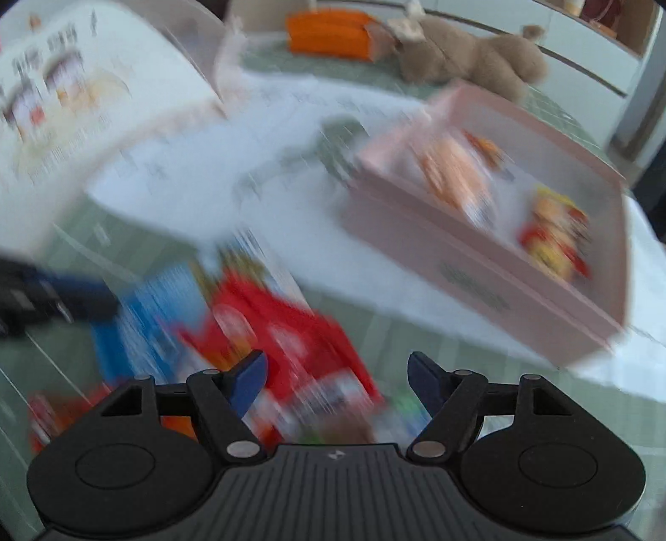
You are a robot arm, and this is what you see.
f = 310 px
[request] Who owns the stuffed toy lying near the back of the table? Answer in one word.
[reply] Unknown
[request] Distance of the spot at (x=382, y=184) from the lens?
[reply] 16.8cm, roughly.
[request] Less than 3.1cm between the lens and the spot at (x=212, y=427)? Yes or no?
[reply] No.
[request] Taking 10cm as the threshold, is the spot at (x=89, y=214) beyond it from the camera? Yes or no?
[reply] Yes.
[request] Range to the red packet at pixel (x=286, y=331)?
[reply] Depth: 16.3cm.
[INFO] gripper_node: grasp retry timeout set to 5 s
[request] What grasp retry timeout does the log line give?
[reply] The log line gives a grasp retry timeout of 5 s.
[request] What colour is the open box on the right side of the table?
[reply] The open box is pale pink.
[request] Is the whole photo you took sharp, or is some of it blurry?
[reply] Some of it is blurry, as the objects on the table look smeared while your gripper is fairly sharp.
